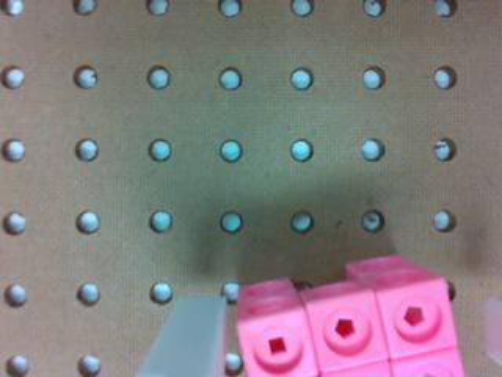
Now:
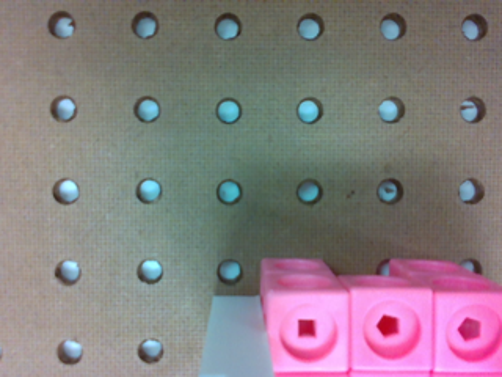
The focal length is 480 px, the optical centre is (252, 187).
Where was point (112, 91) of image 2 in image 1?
[129, 135]
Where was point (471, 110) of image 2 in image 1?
[444, 149]
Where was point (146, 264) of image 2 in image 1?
[158, 287]
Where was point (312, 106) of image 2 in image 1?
[304, 146]
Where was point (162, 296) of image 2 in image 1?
[172, 315]
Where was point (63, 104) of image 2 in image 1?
[86, 146]
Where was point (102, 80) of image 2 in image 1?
[120, 125]
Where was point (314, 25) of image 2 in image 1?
[305, 77]
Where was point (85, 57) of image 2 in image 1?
[106, 105]
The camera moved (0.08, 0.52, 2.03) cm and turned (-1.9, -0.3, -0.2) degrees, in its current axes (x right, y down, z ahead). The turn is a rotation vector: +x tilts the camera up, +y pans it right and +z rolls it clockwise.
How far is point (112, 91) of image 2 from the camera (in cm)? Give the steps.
In image 1: (129, 135)
Lens distortion: small
Without the rotation = (129, 135) rotated by (1.9, 0.3, 0.2) degrees = (131, 118)
Disparity in y = 118 − 91 = 27 px
Pixels from centre = 118 − 187 = -69 px
Depth = (focal length × move down − pixels from centre × move ahead) ÷ disparity = (480 × 0.52 − (-69) × 2.03) ÷ 27 = (249.6 − (-140.07)) ÷ 27 = 389.67 ÷ 27 = 14.4 cm
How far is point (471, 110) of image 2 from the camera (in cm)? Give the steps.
In image 1: (444, 149)
Lens distortion: small
Without the rotation = (444, 149) rotated by (1.9, 0.3, 0.2) degrees = (448, 134)
Disparity in y = 134 − 110 = 24 px
Pixels from centre = 134 − 187 = -53 px
Depth = (focal length × move down − pixels from centre × move ahead) ÷ disparity = (480 × 0.52 − (-53) × 2.03) ÷ 24 = (249.6 − (-107.59)) ÷ 24 = 357.19 ÷ 24 = 14.9 cm
